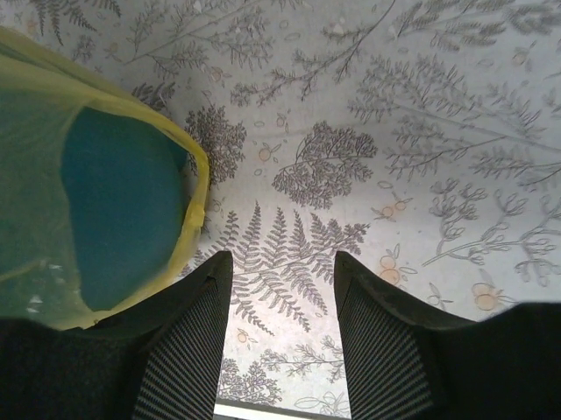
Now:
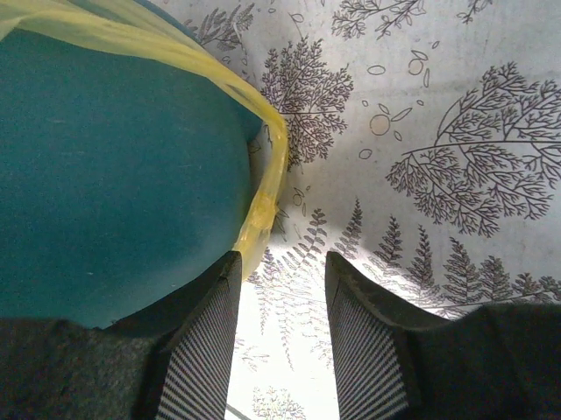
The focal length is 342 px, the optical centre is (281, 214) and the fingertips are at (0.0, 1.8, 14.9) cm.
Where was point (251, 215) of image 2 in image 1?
[188, 218]
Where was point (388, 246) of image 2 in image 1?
[278, 225]
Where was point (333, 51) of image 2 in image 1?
[232, 113]
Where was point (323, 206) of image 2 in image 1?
[235, 208]
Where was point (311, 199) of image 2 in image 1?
[226, 206]
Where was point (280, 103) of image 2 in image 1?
[198, 145]
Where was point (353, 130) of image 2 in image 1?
[249, 159]
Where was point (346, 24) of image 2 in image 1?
[239, 98]
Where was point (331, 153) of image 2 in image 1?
[237, 174]
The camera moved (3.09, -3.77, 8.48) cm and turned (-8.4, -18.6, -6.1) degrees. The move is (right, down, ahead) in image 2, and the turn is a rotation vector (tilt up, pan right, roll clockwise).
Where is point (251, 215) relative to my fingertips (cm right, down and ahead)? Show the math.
Same point in image 1: (188, 218)
Lens distortion: small
Without the rotation = (188, 218) rotated by (8.4, 18.6, 6.1) degrees = (304, 164)
Disparity in x = 304 − 251 = 53 px
Pixels from centre = 304 − 281 = 23 px
Depth = (focal length × move right − pixels from centre × move ahead) ÷ disparity = (342 × 3.09 − 23 × 8.48) ÷ 53 = (1056.78 − 195.04) ÷ 53 = 861.74 ÷ 53 = 16.3 cm
Right of the camera = (x − centre x) × depth ÷ focal length = (251 − 281) × 16.3 ÷ 342 = -1.4 cm
Down from the camera = (y − centre y) × depth ÷ focal length = (215 − 214) × 16.3 ÷ 342 = 0.0 cm
From the fingertips = (right, down, depth) − fingertips = (-1.4, 0.0, 16.3) − (0.0, 1.8, 14.9) = (-1.4, -1.8, 1.4) cm
Is that point where the fingertips would close? no
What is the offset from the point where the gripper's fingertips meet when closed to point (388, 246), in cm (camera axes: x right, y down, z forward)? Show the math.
Same point in image 1: (278, 225)
Lens distortion: small
Without the rotation = (278, 225) rotated by (8.4, 18.6, 6.1) degrees = (395, 179)
Disparity in y = 179 − 246 = -67 px
Pixels from centre = 179 − 214 = -35 px
Depth = (focal length × move down − pixels from centre × move ahead) ÷ disparity = (342 × (-3.77) − (-35) × 8.48) ÷ (-67) = (-1289.34 − (-296.8)) ÷ (-67) = -992.54 ÷ (-67) = 14.8 cm
Right of the camera = (x − centre x) × depth ÷ focal length = (388 − 281) × 14.8 ÷ 342 = 4.6 cm
Down from the camera = (y − centre y) × depth ÷ focal length = (246 − 214) × 14.8 ÷ 342 = 1.4 cm
From the fingertips = (right, down, depth) − fingertips = (4.6, 1.4, 14.8) − (0.0, 1.8, 14.9) = (4.6, -0.4, -0.1) cm
Is that point where the fingertips would close? maybe
